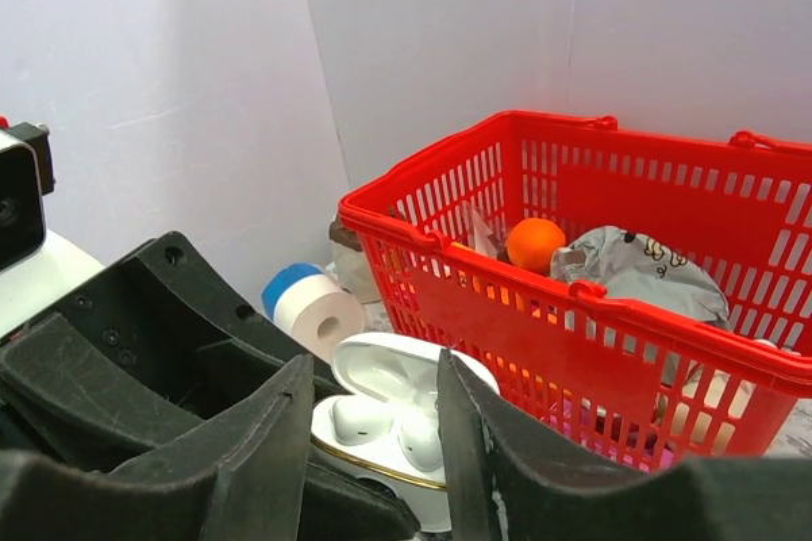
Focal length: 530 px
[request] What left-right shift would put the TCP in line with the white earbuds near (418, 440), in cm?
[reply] 1.2 centimetres right
